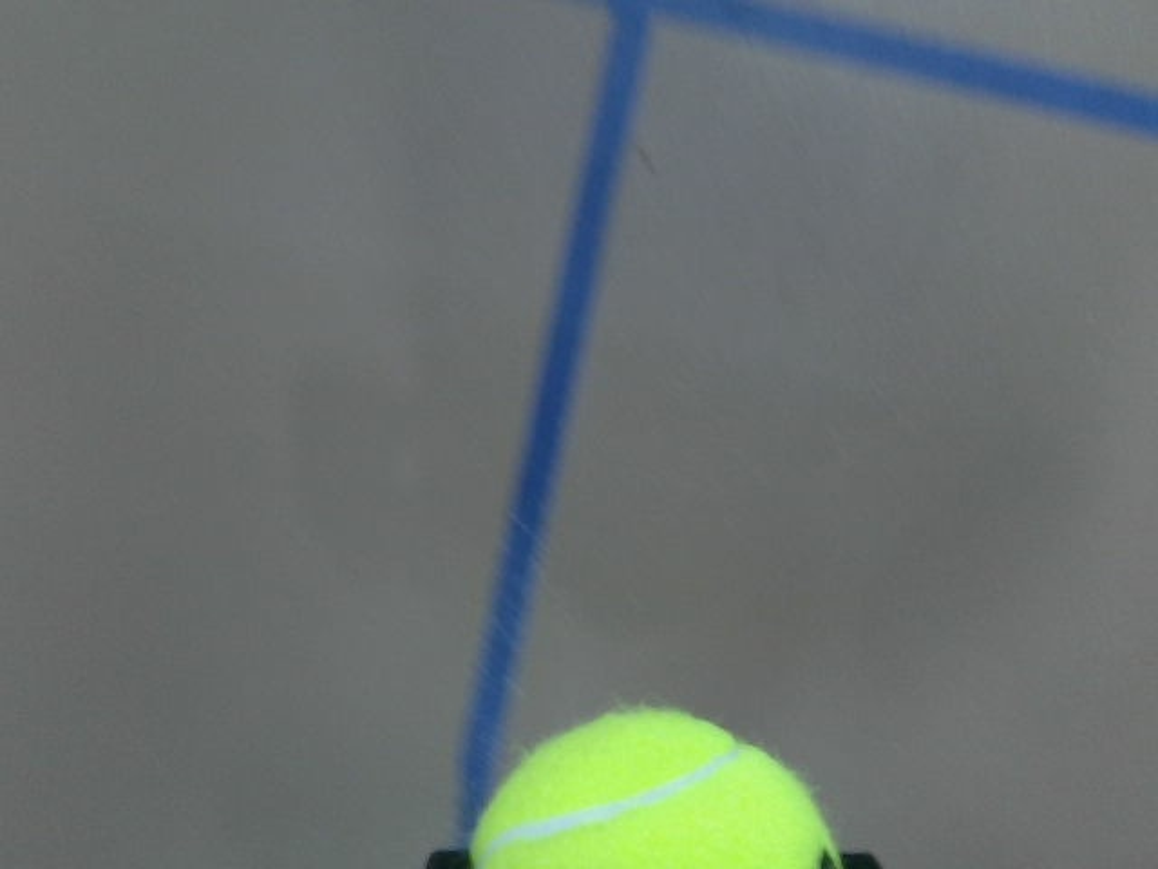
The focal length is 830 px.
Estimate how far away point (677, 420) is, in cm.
23.2
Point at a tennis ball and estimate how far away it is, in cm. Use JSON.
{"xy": [641, 788], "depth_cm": 13.3}
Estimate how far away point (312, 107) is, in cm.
23.0
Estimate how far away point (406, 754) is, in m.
0.242
